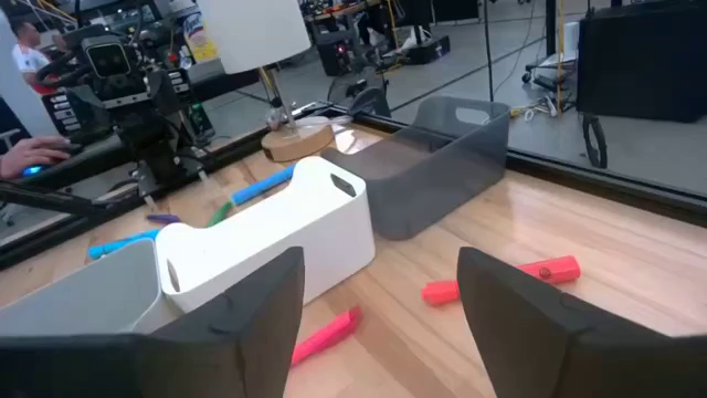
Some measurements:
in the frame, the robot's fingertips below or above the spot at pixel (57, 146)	Below.
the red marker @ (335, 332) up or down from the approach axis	Down.
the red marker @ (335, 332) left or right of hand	Left.
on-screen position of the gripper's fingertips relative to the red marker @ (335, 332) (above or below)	Above.
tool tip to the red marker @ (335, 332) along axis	14.3 cm.
